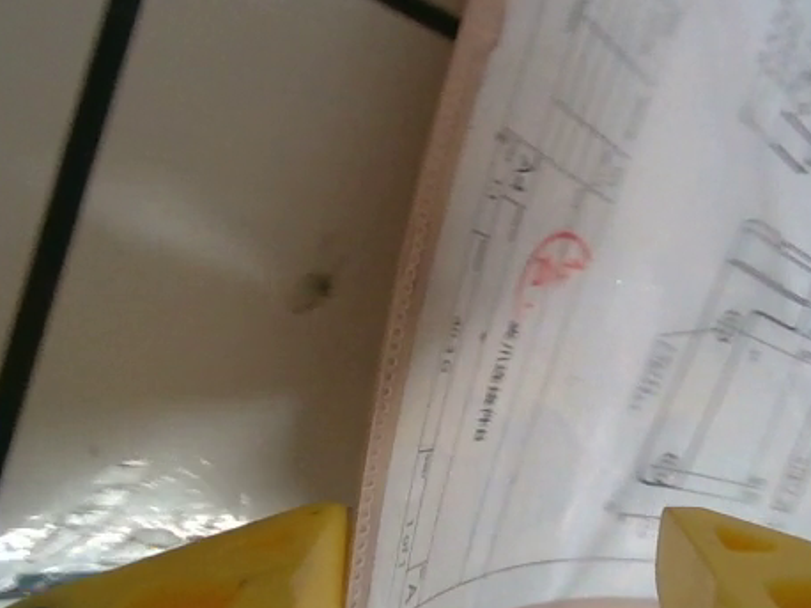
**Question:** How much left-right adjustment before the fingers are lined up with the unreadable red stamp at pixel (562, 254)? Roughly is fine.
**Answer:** right: 12 mm

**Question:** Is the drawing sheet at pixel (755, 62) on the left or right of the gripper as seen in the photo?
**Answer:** right

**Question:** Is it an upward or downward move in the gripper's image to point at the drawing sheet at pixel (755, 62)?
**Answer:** up

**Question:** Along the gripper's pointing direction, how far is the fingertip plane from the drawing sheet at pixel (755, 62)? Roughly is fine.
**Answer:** 97 mm

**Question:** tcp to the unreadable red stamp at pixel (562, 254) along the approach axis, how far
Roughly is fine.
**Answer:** 60 mm

